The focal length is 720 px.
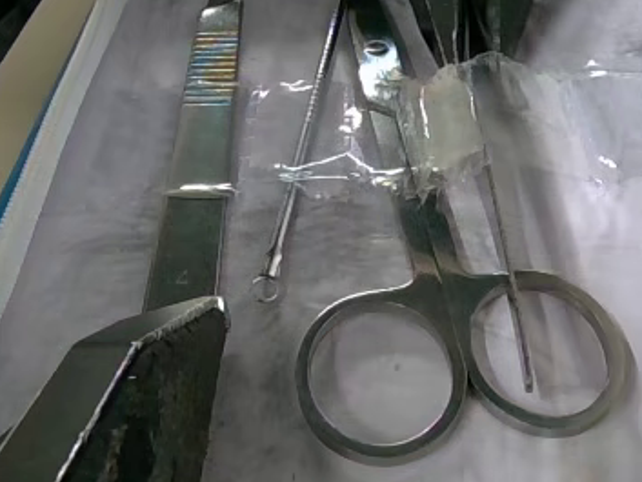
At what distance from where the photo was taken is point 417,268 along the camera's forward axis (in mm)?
104

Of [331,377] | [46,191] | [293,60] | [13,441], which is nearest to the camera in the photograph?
[13,441]

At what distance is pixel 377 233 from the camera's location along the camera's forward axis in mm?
110

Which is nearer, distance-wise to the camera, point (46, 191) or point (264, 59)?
point (46, 191)

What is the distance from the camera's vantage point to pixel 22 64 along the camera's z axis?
157 millimetres

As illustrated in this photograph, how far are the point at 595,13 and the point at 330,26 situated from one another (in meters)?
0.053

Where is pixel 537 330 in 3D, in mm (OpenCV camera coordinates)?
(29, 12, 94)

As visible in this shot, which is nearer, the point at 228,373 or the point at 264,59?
the point at 228,373

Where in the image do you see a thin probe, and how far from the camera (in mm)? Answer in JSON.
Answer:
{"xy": [311, 120], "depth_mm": 129}

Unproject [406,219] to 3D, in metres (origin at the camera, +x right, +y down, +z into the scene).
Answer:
(0.013, -0.003, 0.111)

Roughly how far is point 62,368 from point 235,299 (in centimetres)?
3.3

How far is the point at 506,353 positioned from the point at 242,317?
0.037 metres

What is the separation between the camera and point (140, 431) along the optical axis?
7.1 centimetres

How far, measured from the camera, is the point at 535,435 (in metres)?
0.084

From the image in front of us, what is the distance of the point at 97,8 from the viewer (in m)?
0.156

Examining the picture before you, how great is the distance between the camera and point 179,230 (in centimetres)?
11.4

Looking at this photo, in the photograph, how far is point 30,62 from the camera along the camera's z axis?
157 mm
